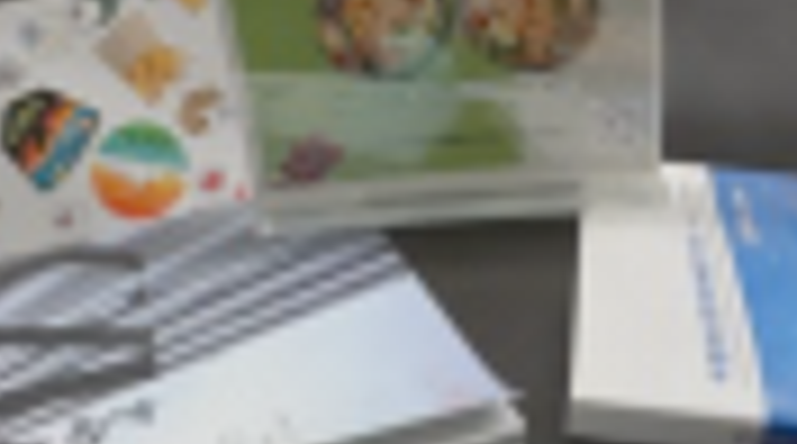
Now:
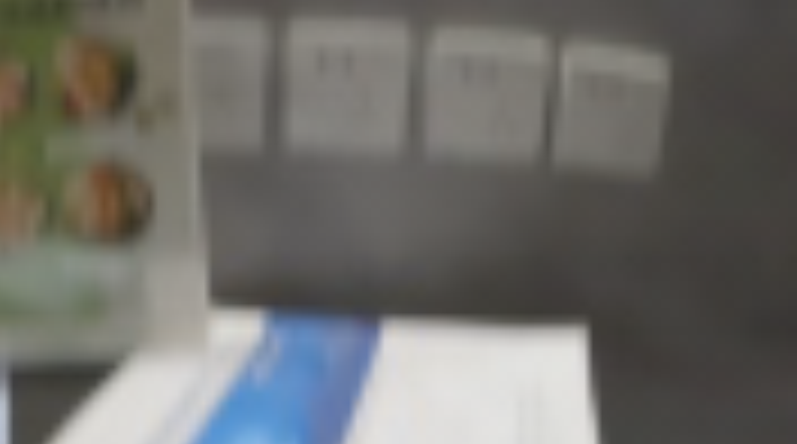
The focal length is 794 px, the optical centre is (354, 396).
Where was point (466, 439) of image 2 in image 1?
out of view
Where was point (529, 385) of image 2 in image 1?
out of view
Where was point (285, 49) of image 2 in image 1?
out of view
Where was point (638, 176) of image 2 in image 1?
out of view
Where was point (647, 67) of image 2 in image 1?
out of view
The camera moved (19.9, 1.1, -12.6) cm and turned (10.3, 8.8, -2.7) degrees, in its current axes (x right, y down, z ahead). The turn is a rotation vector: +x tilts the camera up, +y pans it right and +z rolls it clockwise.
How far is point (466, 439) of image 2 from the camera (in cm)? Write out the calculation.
In image 1: out of view, so can't triangulate
Depth ≈ 44.5 cm
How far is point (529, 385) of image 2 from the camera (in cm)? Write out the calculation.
In image 1: out of view, so can't triangulate
Depth ≈ 50.0 cm
